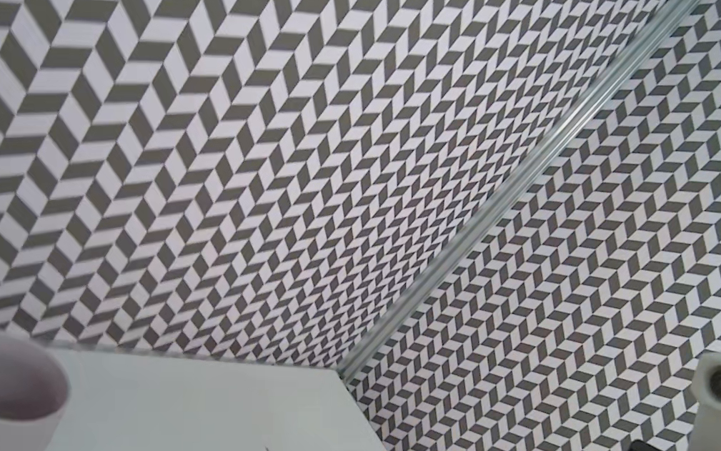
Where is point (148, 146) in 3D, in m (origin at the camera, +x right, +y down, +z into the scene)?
(-0.213, -0.070, 0.501)

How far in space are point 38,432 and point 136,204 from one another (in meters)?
0.242

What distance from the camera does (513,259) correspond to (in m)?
0.883

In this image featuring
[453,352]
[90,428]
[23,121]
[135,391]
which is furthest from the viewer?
[453,352]

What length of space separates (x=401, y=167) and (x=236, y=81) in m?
0.282

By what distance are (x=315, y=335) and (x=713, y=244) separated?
64.2 cm

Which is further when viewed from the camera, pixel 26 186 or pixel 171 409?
pixel 171 409

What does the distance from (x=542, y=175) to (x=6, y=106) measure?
78.8cm

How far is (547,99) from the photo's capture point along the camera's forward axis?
2.714 feet

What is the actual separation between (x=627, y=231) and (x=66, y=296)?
82.0cm

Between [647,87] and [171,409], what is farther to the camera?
[647,87]

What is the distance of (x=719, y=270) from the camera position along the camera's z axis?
28.49 inches

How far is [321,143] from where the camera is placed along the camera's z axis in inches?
24.20

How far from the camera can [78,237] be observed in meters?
0.512

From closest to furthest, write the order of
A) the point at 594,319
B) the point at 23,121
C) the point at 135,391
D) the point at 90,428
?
the point at 23,121, the point at 90,428, the point at 135,391, the point at 594,319

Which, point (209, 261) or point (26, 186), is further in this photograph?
point (209, 261)

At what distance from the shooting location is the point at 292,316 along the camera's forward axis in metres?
0.785

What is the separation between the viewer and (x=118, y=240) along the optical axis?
537 mm

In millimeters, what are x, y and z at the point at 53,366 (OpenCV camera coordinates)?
(-275, 119, 411)

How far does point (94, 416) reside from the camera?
506 millimetres

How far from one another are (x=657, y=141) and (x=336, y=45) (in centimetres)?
57.8

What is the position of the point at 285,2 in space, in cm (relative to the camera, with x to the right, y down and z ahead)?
(-7.0, -19.1, 49.4)

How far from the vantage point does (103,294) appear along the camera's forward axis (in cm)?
56.1
